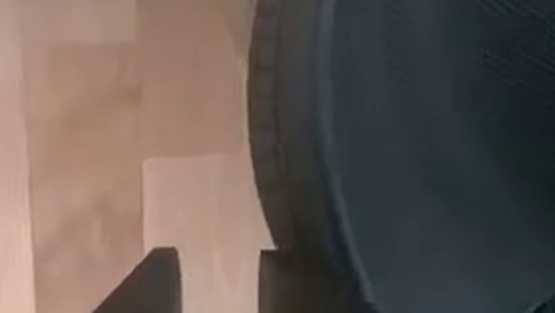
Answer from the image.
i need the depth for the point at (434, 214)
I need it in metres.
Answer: 0.11 m
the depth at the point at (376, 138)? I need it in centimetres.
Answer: 11 cm
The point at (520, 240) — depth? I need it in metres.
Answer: 0.12 m
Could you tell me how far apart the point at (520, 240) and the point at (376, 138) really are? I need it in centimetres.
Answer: 4 cm
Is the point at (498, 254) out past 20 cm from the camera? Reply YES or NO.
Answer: NO
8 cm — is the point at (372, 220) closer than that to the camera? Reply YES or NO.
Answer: NO
